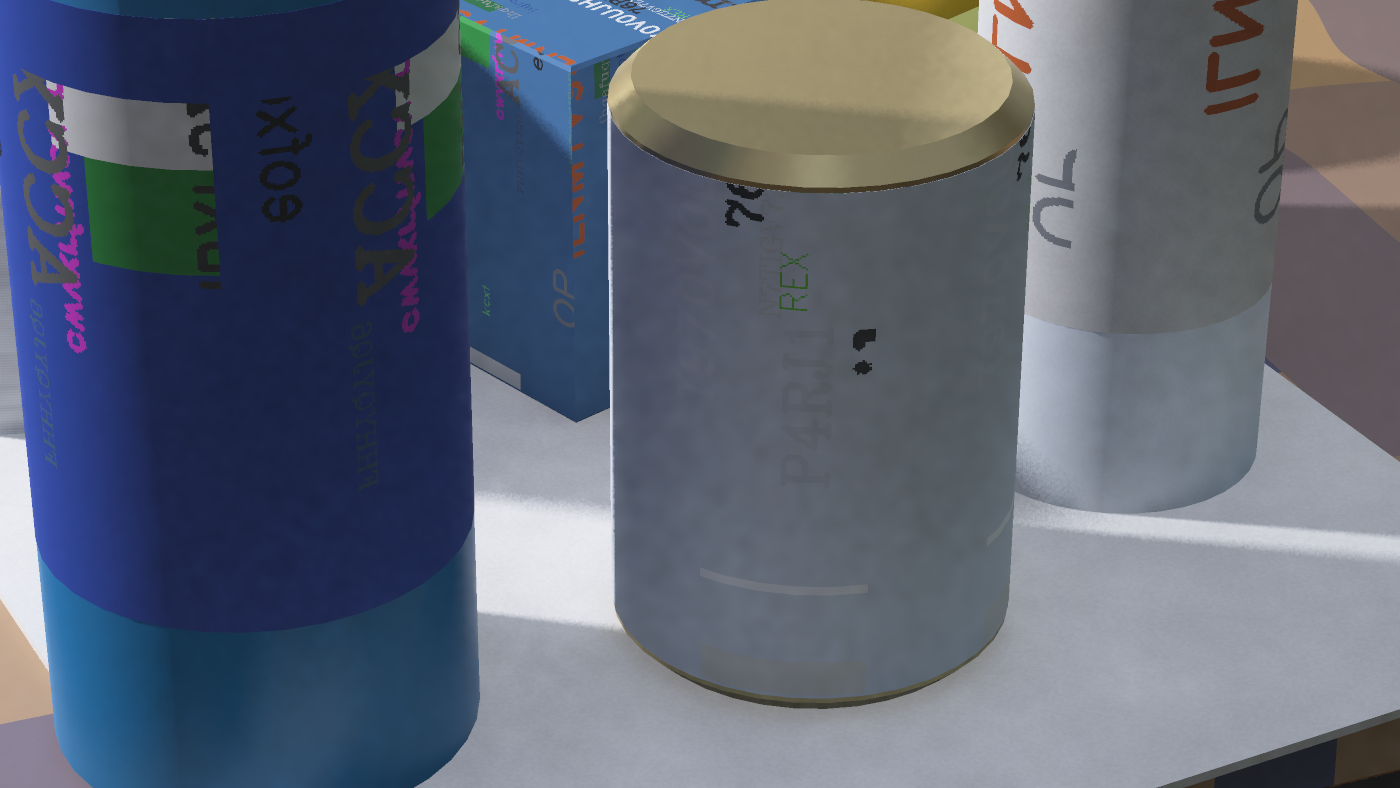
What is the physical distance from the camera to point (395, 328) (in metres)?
0.59

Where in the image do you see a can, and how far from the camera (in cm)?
[815,346], 61.5 cm

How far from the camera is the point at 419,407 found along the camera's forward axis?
23.68 inches

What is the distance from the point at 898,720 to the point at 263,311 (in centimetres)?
14.8

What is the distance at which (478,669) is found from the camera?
2.146ft

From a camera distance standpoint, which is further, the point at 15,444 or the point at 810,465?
the point at 15,444

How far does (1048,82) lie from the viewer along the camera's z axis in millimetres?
677

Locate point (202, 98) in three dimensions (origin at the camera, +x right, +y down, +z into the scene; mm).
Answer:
(-76, -45, 556)

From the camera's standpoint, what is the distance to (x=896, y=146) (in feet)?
1.99

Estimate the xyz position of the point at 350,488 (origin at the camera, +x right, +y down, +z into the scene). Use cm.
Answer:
(-5.7, 1.5, 59.7)

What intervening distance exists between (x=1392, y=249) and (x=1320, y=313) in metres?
0.04

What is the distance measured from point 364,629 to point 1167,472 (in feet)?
0.59

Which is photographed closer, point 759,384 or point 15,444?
point 759,384

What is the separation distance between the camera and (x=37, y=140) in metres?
0.57

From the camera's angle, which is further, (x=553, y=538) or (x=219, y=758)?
(x=553, y=538)

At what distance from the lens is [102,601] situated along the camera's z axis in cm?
60.9

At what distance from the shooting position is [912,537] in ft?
2.09

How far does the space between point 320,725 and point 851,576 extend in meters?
0.10
